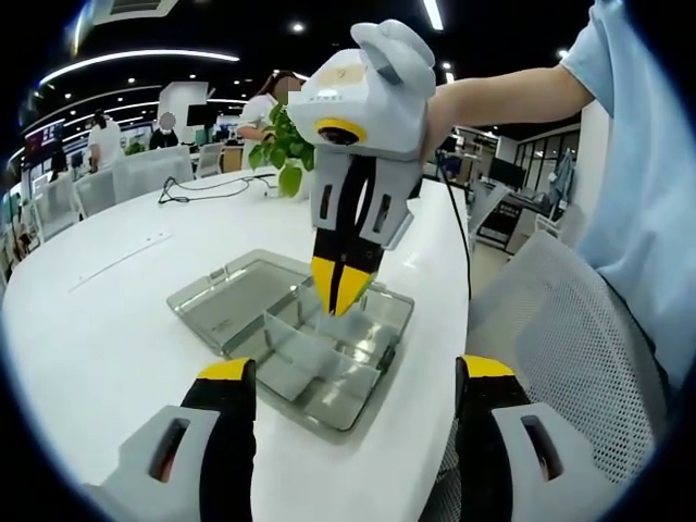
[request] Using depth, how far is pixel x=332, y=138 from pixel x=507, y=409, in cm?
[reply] Roughly 14.7 cm in a straight line.
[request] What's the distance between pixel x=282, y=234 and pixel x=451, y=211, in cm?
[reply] Best guess: 67.7 cm.
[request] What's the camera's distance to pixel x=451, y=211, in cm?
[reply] 83.9 cm.
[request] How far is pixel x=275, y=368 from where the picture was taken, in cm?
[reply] I'd say 19.0 cm.
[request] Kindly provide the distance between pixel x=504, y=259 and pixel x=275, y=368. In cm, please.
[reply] Around 296.8 cm.
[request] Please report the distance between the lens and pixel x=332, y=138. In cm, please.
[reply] 10.9 cm or so.
